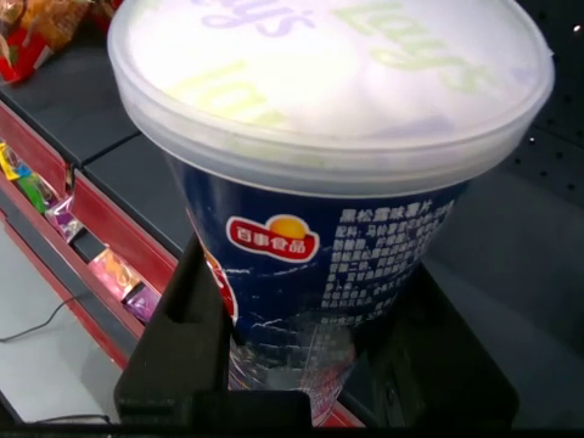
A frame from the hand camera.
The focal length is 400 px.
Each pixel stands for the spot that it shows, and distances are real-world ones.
**Between pixel (x=517, y=222) and pixel (x=79, y=316), what's the distance? Use a full sentence.**
Measured in 3D, the distance from pixel (x=517, y=222) to pixel (x=79, y=316) is 1.14 metres.

**Depth check: which is nearer the camera, pixel (x=52, y=396) or pixel (x=82, y=138)? Use a full sentence.**
Of the two, pixel (x=52, y=396) and pixel (x=82, y=138), the one nearest the camera is pixel (x=82, y=138).

**Range to pixel (x=517, y=222)? Use a full sentence.**
In camera coordinates, pixel (x=517, y=222) has a depth of 0.37 metres.

